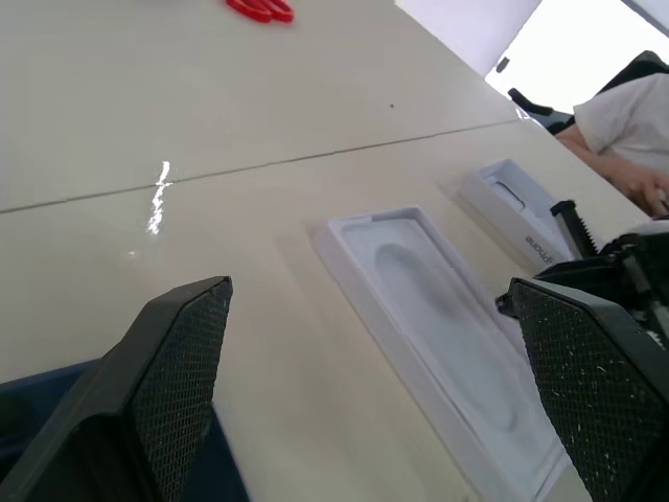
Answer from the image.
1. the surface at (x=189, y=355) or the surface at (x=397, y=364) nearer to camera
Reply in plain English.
The nearer one is the surface at (x=189, y=355).
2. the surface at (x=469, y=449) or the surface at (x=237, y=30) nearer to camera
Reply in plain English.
The nearer one is the surface at (x=469, y=449).
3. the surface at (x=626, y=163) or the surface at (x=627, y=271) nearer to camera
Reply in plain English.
The nearer one is the surface at (x=627, y=271).
